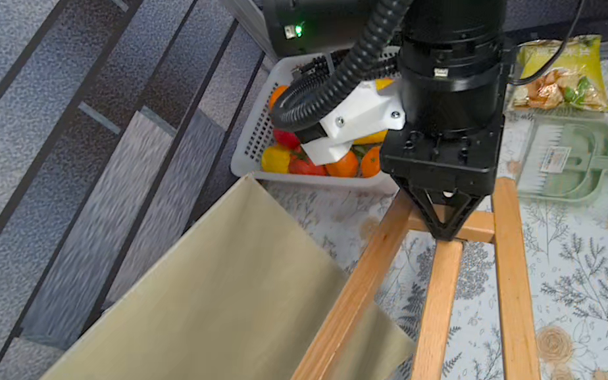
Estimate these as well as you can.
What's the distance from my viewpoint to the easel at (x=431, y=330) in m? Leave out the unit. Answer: 0.311
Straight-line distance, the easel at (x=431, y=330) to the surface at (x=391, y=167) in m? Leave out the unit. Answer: 0.116
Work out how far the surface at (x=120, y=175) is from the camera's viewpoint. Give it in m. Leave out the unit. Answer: 0.740
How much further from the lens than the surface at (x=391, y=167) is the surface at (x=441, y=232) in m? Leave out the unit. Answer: 0.066
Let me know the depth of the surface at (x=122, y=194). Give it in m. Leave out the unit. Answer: 0.744
